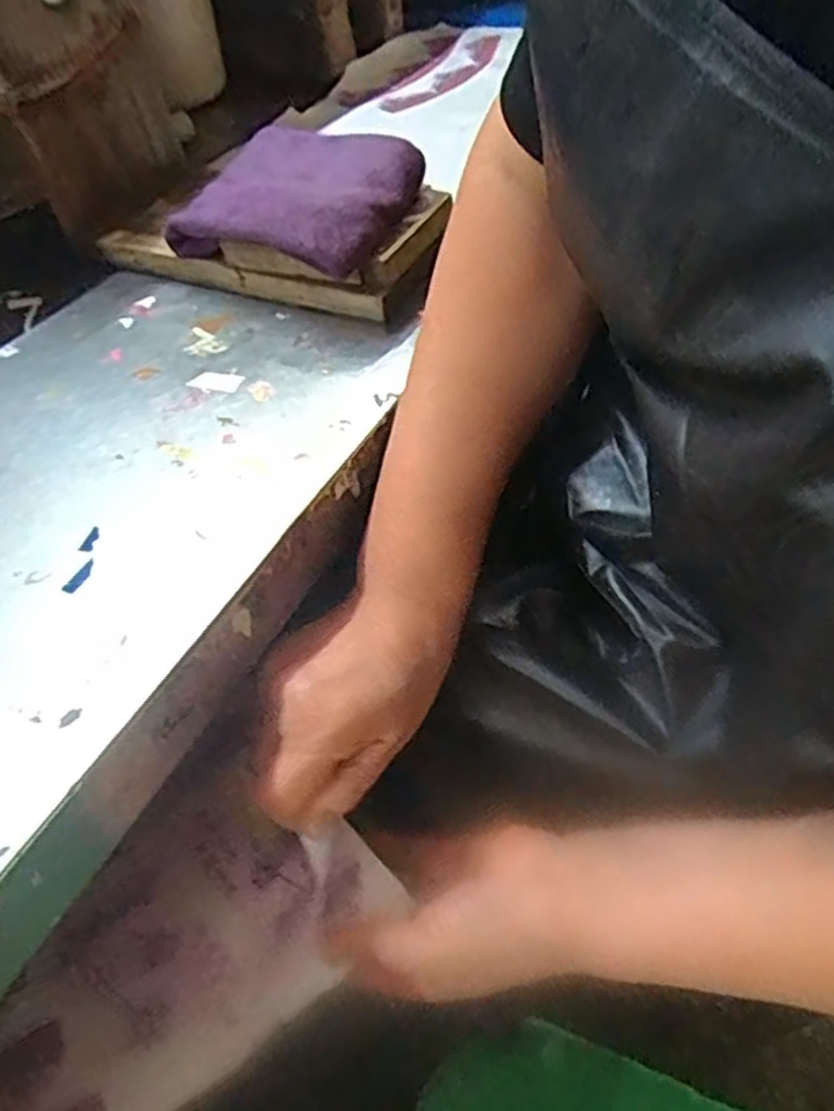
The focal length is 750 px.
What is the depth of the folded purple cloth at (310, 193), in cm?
46.3
